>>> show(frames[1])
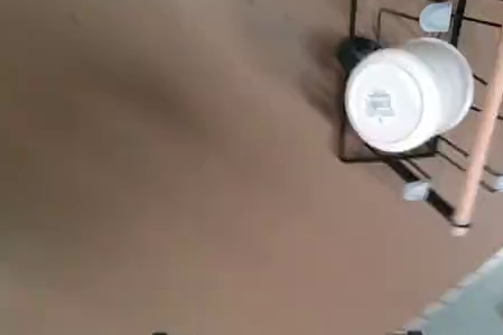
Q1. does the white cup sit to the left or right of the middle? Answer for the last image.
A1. Right.

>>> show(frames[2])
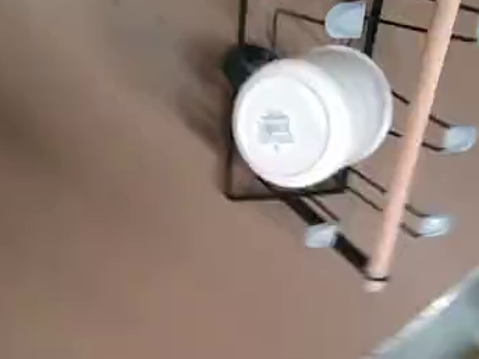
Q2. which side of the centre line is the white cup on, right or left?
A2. Right.

